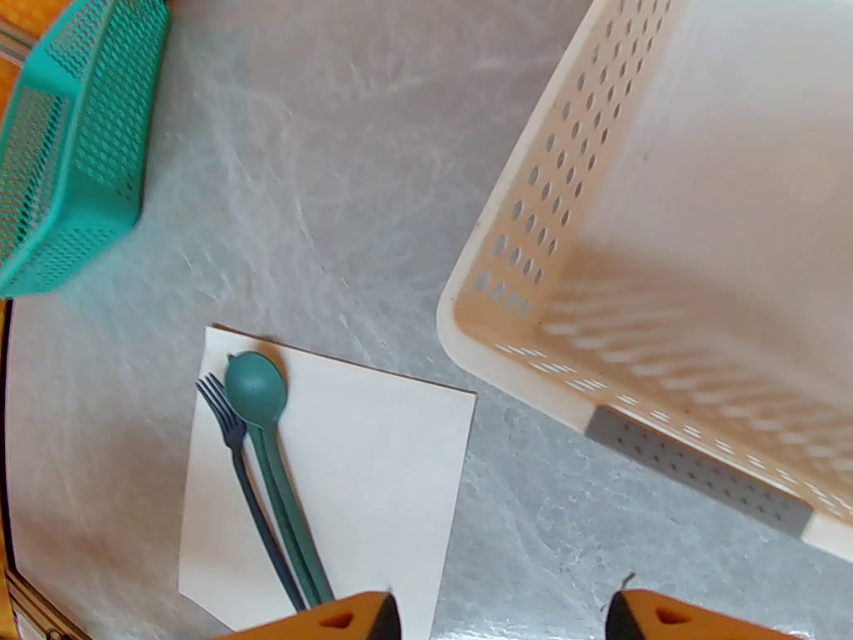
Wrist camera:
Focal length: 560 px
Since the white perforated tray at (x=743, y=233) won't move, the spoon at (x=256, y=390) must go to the right in the image to meet it.
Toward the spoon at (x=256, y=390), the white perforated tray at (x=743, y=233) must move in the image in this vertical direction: down.
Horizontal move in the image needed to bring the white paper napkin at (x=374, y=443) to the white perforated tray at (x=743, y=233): right.
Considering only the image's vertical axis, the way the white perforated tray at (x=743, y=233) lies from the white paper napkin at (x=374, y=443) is up.
